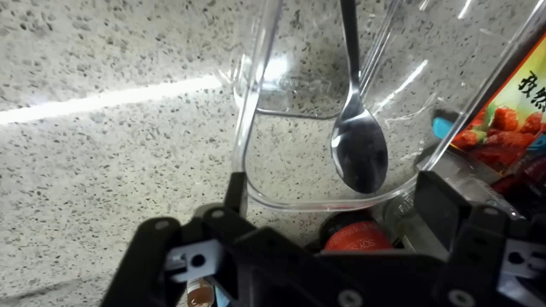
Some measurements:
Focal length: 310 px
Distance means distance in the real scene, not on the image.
distance from point 149,293 to point 459,134 is roughly 293 millimetres
Along the camera's viewing axis, point 219,127 is 235 millimetres out.
Comparing how far point 395,25 and point 149,293 are from the camera, the farther is point 395,25.
The nearer to the camera, of point 459,134 and point 15,127, is point 15,127.
The depth of point 344,39 is 218 millimetres.
